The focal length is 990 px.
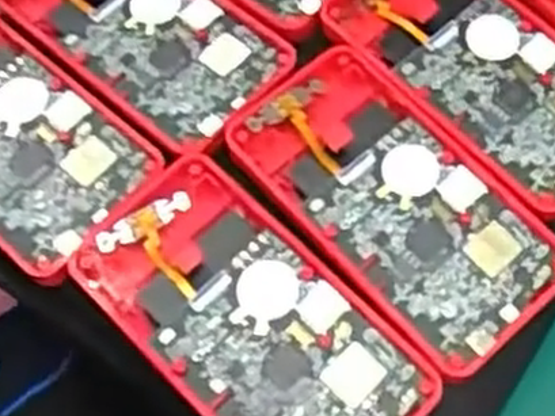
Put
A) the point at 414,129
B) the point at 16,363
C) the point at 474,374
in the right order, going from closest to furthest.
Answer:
1. the point at 474,374
2. the point at 414,129
3. the point at 16,363

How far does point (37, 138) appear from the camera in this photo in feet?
1.23

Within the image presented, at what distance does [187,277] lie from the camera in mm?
341

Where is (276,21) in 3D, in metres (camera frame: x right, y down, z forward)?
(-0.001, -0.073, 0.386)

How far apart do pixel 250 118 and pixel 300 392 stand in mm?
98

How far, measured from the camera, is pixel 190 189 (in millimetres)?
357

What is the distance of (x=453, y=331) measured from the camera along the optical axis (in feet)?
1.08

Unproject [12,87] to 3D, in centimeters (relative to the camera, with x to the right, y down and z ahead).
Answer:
(-10.0, -4.6, 38.3)

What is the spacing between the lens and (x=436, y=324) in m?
0.33

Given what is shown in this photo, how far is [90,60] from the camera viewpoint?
387 mm

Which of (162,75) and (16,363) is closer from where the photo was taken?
(162,75)

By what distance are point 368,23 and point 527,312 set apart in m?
0.13

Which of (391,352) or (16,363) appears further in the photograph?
(16,363)

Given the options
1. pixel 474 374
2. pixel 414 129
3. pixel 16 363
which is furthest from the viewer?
pixel 16 363

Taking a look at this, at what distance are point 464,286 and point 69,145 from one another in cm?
15.2

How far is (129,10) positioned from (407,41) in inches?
4.38

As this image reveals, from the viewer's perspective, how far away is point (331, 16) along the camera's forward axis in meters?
0.38

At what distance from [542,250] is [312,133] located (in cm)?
9.1

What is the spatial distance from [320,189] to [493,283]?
69 mm

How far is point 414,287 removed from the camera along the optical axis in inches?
13.19

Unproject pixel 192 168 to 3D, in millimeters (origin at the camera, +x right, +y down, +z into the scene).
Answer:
(-30, -14, 354)

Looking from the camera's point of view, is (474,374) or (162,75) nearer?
(474,374)

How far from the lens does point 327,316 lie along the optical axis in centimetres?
33.0
